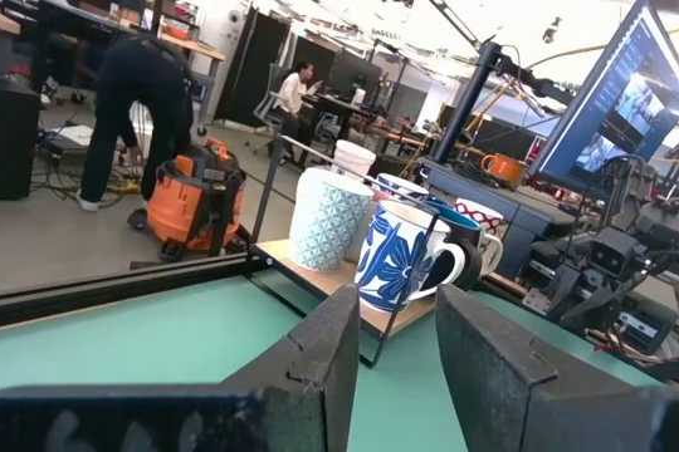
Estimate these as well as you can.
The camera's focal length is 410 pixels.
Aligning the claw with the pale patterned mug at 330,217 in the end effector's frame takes 4.6 cm to the left and 8.3 cm down.
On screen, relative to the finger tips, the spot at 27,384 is lower.
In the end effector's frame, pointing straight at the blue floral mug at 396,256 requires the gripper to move down.
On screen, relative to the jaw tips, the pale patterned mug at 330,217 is higher.
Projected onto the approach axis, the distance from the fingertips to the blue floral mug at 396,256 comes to 27.5 cm.
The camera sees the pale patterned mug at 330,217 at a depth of 44.1 cm.
